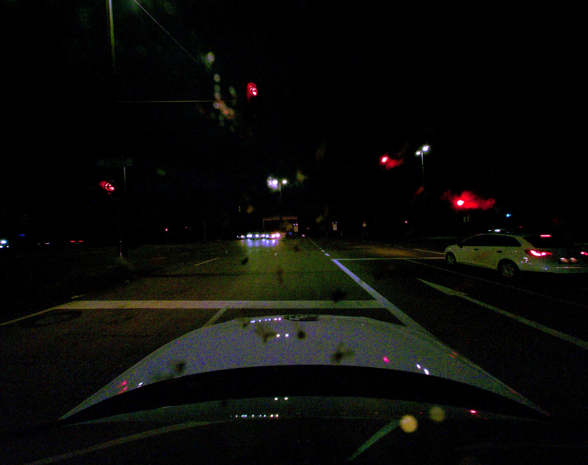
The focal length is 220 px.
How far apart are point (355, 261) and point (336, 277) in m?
3.84

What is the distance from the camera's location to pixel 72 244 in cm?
2719

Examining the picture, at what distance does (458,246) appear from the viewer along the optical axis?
344 inches

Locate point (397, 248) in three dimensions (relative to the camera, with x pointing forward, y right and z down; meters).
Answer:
(18.14, 8.19, 1.44)

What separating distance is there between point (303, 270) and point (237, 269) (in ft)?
9.26

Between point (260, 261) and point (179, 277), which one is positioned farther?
point (260, 261)

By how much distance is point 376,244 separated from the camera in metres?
23.6

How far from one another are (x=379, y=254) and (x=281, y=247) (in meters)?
11.0

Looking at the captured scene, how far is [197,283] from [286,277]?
2798 millimetres

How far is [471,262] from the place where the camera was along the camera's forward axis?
804cm

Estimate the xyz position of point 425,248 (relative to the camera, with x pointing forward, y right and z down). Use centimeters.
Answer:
(1791, 1034, 138)

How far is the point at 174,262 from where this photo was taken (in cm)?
1171

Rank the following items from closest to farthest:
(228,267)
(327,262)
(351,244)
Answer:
1. (228,267)
2. (327,262)
3. (351,244)

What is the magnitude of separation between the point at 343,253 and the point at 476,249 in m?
8.05

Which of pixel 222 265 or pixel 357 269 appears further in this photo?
pixel 222 265

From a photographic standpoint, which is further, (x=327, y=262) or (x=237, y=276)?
(x=327, y=262)

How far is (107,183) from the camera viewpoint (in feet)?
24.5

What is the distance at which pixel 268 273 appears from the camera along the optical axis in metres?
8.09

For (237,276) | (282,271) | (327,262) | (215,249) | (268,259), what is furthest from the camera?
(215,249)

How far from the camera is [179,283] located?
22.1ft

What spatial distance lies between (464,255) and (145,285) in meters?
11.0

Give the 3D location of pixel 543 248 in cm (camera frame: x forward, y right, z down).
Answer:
(601, 670, 47)

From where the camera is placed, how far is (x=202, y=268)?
31.5 feet
